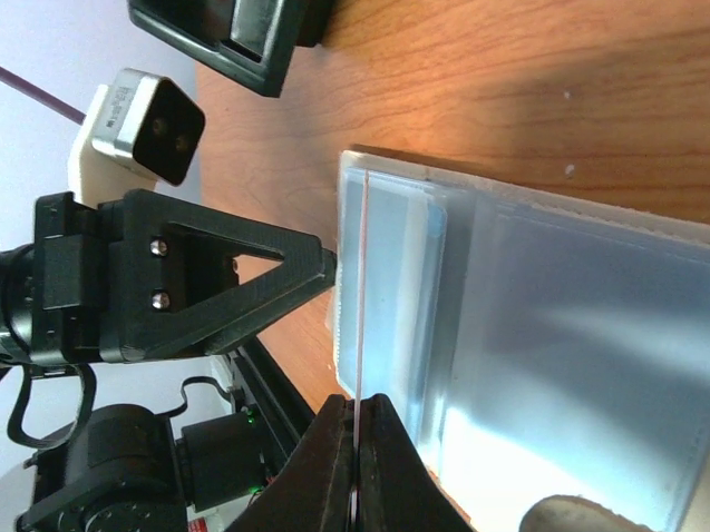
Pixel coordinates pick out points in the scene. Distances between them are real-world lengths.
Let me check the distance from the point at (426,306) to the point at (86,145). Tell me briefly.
Straight line: 0.166 meters.
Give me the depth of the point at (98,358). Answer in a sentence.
It's roughly 0.168 meters from the lens.
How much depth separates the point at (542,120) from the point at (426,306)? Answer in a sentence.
It's 0.035 meters deeper.
